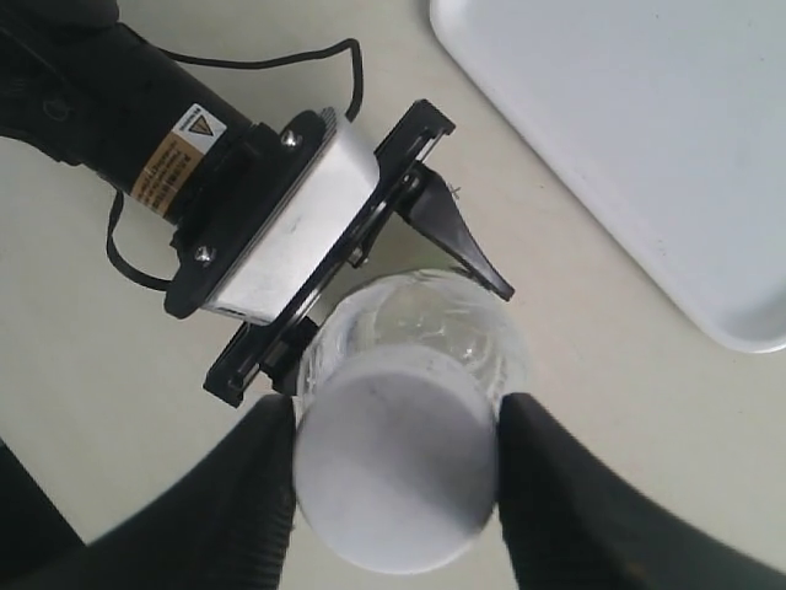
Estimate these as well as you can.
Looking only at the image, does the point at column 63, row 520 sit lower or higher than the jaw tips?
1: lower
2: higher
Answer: 1
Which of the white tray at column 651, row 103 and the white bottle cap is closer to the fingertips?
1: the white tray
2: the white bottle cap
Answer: 2
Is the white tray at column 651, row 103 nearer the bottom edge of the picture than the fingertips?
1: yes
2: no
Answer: 2
